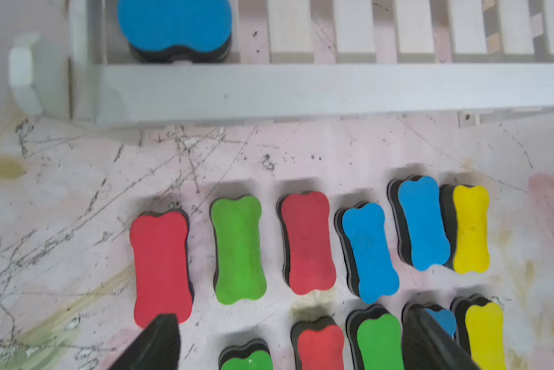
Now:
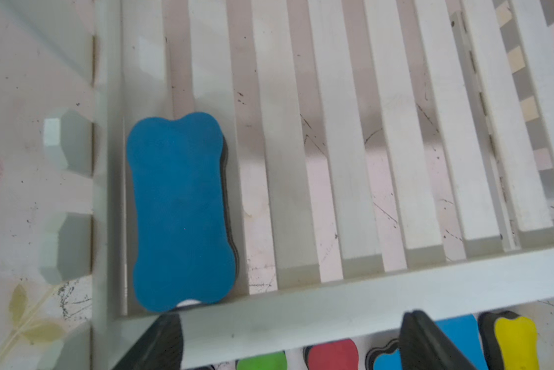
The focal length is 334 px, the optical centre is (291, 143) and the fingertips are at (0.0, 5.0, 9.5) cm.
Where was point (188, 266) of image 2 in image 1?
[180, 11]
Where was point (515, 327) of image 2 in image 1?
[470, 194]
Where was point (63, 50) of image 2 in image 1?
out of view
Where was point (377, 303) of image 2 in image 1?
[370, 88]
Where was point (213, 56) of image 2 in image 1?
out of view
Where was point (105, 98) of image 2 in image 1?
out of view
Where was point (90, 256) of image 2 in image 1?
out of view
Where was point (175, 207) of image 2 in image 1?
out of view
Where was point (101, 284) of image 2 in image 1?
[80, 14]
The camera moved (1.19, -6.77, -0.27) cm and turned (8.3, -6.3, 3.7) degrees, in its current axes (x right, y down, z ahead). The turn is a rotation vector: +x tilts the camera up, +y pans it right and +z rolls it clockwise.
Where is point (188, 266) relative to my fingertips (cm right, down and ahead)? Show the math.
Same point in image 1: (180, 11)
Lens distortion: small
With the camera's turn undone = (180, 11) rotated by (-8.3, 6.3, -3.7) degrees = (217, 73)
Parallax in y = 73 − 266 = -193 px
Pixels from centre = 73 − 143 = -70 px
Depth = (focal length × move down − pixels from centre × move ahead) / parallax = (334 × (-6.77) − (-70) × (-0.27)) / (-193) = (-2261.18 − 18.9) / (-193) = -2280.08 / (-193) = 11.8 cm
Right of the camera ≈ -3.7 cm
Down from the camera ≈ 4.1 cm
Offset = (right, down, depth) − fingertips = (-3.7, 4.1, 11.8) − (0.0, 5.0, 9.5) = (-3.7, -0.9, 2.3) cm
Would the fingertips close on that exact spot? no
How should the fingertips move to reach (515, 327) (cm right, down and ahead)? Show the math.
Same point in image 1: (470, 194)
Lens distortion: small, but non-square pixels can throw off triangulation
Depth by eye ≈ 27.0 cm
Right of the camera ≈ 18.2 cm
Down from the camera ≈ 14.0 cm
Offset = (right, down, depth) − fingertips = (18.2, 14.0, 27.0) − (0.0, 5.0, 9.5) = (18.2, 9.0, 17.5) cm
Would the fingertips close on that exact spot? no
